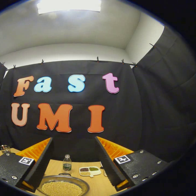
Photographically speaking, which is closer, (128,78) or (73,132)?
(73,132)

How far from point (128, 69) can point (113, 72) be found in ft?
0.794

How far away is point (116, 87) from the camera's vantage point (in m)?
0.880

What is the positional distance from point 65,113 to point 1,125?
2.544 ft

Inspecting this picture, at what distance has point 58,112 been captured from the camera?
0.698 m

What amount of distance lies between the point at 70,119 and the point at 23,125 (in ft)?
1.627

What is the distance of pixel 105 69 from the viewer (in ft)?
3.034

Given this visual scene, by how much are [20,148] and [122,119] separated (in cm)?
111.0

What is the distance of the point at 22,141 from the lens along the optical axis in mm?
540

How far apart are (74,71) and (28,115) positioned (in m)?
0.667

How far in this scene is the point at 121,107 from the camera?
2.731 ft

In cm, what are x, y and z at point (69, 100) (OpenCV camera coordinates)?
(-24.5, 2.0, 74.6)

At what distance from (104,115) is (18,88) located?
3.114ft

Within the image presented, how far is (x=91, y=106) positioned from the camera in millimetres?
770

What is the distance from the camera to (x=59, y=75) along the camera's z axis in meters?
0.807

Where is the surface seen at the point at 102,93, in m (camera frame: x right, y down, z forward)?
(0.043, -0.048, 0.831)

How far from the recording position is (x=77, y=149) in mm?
639

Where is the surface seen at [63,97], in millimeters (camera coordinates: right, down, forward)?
(-304, -11, 746)

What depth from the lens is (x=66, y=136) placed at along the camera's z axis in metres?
0.653

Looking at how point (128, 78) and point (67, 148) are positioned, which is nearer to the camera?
point (67, 148)
